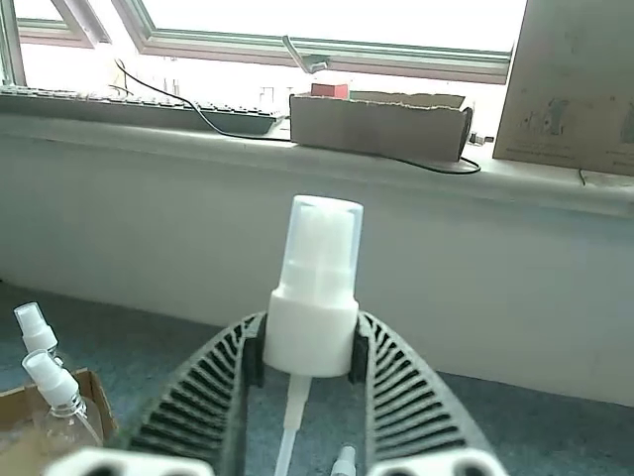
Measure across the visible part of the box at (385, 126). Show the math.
Actual size ≈ 17.7 cm
Edges: (291, 123), (468, 130)
Size in pixels = sqrt((468 - 291)^2 + (130 - 123)^2) = 177 px
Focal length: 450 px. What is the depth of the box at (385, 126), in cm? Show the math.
Distance from the camera = focal length * actual size / size in pixels = 450 * 17.7 / 177 = 45.0 cm
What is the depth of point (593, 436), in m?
0.474
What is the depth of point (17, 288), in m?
0.680
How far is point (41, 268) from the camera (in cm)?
67.5
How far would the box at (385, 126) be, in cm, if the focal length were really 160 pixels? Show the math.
Distance from the camera = focal length * actual size / size in pixels = 160 * 17.7 / 177 = 16.0 cm
